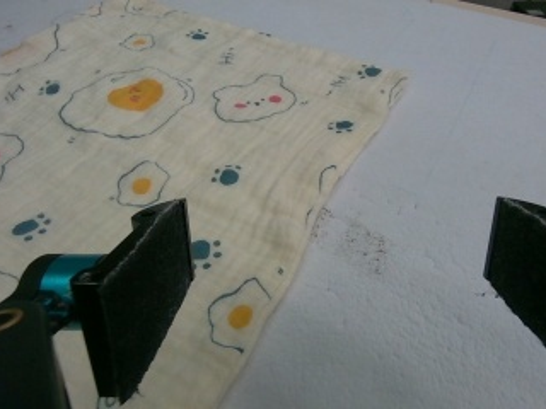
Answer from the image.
**Work out how far the spot at pixel (46,128) is from the camera's viewpoint.**
About 23.5 cm.

**Work out how far the spot at pixel (531,237) is from the camera's viewpoint.**
About 7.7 cm.

**Work out how far the spot at pixel (297,113) is from the camera's viewpoint.**
About 23.4 cm.

**Work out how far the spot at pixel (11,132) is from the camera's viewpoint.**
About 23.4 cm.

**Work out how far the spot at pixel (17,126) is from the camera's viewpoint.**
About 23.7 cm.

